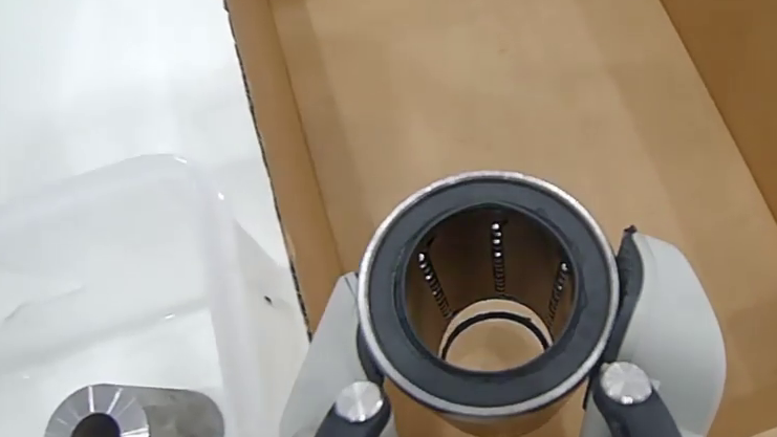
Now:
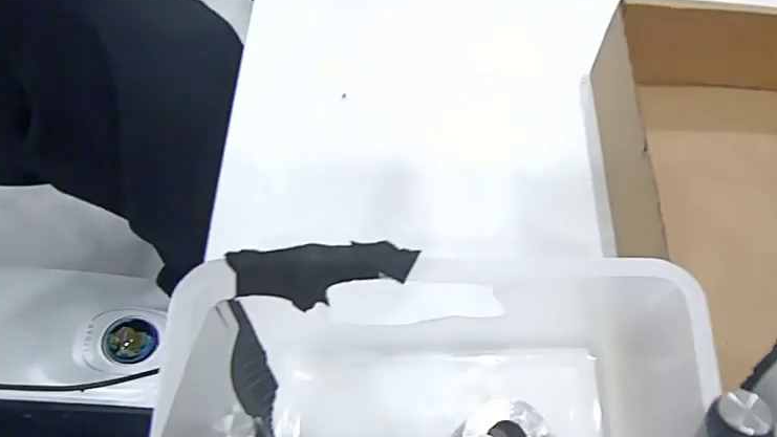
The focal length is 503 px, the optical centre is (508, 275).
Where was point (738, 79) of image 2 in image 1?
out of view
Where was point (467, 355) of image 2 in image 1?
[137, 335]
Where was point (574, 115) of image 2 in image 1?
hidden
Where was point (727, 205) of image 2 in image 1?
[445, 54]
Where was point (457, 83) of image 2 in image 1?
[93, 15]
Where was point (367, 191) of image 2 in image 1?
[3, 179]
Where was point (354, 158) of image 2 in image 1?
out of view
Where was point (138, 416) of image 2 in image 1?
out of view
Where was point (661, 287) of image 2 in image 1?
[172, 185]
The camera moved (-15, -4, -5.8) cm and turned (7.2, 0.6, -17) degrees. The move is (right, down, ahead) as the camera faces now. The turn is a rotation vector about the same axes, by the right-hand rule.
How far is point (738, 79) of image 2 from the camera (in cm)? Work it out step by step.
Same point in image 1: out of view, so can't triangulate
Estimated depth ≈ 35.4 cm
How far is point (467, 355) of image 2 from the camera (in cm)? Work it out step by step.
Same point in image 1: (137, 335)
Lens distortion: small
Without the rotation = (137, 335) rotated by (-7.2, -0.6, 17) degrees = (115, 285)
Shift in x = 115 - 467 = -352 px
Pixels from centre = 115 - 508 = -393 px
Depth = (focal length * move right - pixels from centre * move ahead) / shift = (503 * (-15) - (-393) * (-5.8)) / (-352) = (-7545 - 2279.4) / (-352) = -9824.4 / (-352) = 27.9 cm
